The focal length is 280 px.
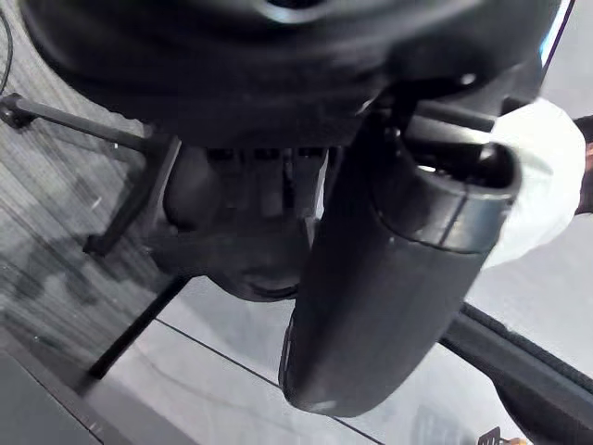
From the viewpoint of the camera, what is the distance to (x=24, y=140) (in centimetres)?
57.7

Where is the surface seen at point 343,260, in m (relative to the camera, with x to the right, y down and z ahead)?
(0.007, 0.006, 0.062)

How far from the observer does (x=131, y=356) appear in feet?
2.866

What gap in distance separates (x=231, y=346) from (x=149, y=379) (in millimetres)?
241

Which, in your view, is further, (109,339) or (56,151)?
(109,339)

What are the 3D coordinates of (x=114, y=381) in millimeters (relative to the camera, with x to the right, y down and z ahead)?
(-576, 430, 827)

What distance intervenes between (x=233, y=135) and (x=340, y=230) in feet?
0.107

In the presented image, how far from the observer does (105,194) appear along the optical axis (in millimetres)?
744

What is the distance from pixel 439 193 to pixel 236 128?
0.142 feet

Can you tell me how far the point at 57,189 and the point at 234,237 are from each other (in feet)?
2.015

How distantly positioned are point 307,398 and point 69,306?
0.920 meters

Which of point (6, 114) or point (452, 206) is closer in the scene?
point (452, 206)

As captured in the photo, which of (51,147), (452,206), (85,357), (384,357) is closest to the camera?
(452,206)

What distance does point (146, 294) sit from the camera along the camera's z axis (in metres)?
0.931

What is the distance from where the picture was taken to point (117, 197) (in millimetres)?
773

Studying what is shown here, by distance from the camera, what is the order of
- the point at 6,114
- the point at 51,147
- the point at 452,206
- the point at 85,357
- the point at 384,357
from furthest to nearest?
the point at 85,357 > the point at 51,147 > the point at 6,114 > the point at 384,357 > the point at 452,206

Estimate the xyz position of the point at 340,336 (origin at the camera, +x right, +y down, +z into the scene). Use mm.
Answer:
(7, 25, 69)

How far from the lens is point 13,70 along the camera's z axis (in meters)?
0.533

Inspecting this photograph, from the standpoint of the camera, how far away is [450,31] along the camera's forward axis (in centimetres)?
4.1

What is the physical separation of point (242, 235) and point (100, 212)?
2.124ft

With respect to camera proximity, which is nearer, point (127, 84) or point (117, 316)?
point (127, 84)

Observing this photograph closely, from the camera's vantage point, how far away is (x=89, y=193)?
2.334 feet

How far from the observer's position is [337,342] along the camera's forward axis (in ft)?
0.229
